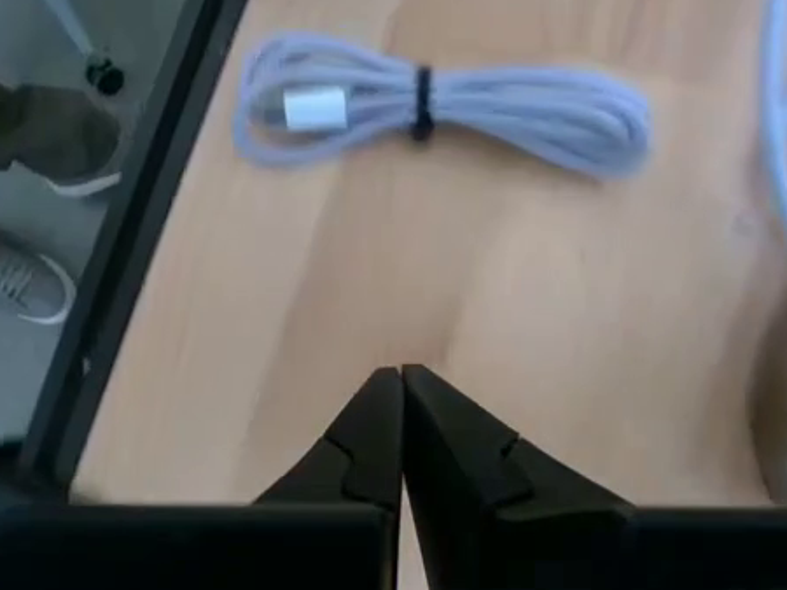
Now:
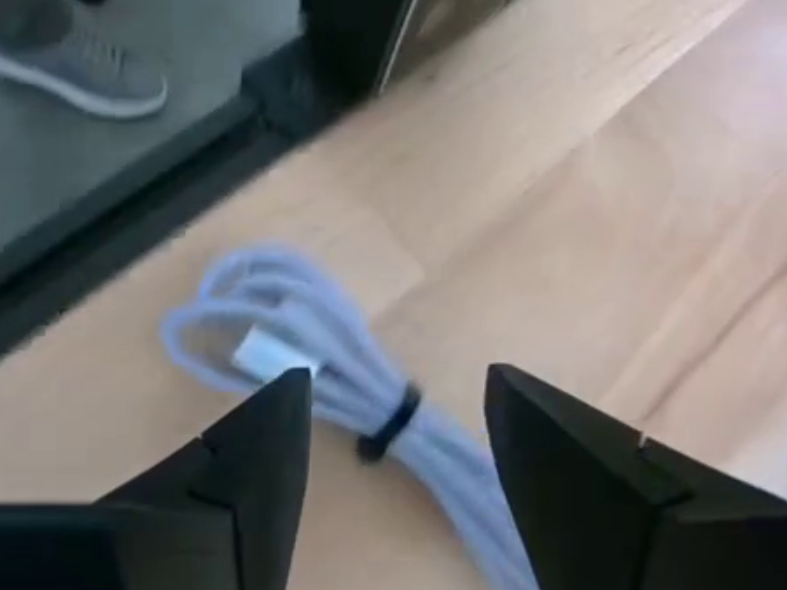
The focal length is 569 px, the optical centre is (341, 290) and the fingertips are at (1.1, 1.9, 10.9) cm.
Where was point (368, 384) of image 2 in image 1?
[388, 81]
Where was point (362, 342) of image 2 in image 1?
[370, 59]
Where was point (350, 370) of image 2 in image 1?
[369, 80]
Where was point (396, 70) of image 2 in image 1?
out of view
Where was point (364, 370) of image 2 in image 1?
[380, 74]
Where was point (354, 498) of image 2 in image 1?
[437, 177]
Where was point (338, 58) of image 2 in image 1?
out of view
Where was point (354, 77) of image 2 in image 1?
out of view
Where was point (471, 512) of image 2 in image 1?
[536, 115]
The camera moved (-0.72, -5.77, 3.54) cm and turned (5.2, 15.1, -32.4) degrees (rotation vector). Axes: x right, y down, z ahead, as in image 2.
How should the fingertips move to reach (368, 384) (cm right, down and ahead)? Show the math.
In image 1: (388, 81)
Lens distortion: small
Corrected for the turn = (388, 81) rotated by (-5.2, -15.1, 32.4) degrees = (333, 152)
Disparity in y = 152 - 384 = -232 px
Pixels from centre = 152 - 290 = -138 px
Depth = (focal length * move down - pixels from centre * move ahead) / disparity = (569 * (-5.77) - (-138) * 3.54) / (-232) = (-3283.13 - (-488.52)) / (-232) = -2794.61 / (-232) = 12.0 cm
Right of the camera = (x - centre x) * depth / focal length = (368 - 341) * 12.0 / 569 = 0.6 cm
Down from the camera = (y - centre y) * depth / focal length = (384 - 290) * 12.0 / 569 = 2.0 cm
From the fingertips = (right, down, depth) - fingertips = (0.6, 2.0, 12.0) - (1.1, 1.9, 10.9) = (-0.5, 0.1, 1.1) cm
Would the fingertips close on that exact spot? maybe
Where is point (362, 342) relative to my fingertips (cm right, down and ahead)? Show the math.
In image 1: (370, 59)
Lens distortion: small
Corrected for the turn = (370, 59) rotated by (-5.2, -15.1, 32.4) degrees = (330, 125)
Disparity in y = 125 - 342 = -217 px
Pixels from centre = 125 - 290 = -165 px
Depth = (focal length * move down - pixels from centre * move ahead) / disparity = (569 * (-5.77) - (-165) * 3.54) / (-217) = (-3283.13 - (-584.1)) / (-217) = -2699.03 / (-217) = 12.4 cm
Right of the camera = (x - centre x) * depth / focal length = (362 - 341) * 12.4 / 569 = 0.5 cm
Down from the camera = (y - centre y) * depth / focal length = (342 - 290) * 12.4 / 569 = 1.1 cm
From the fingertips = (right, down, depth) - fingertips = (0.5, 1.1, 12.4) - (1.1, 1.9, 10.9) = (-0.6, -0.8, 1.5) cm
Would the fingertips close on that exact spot? no
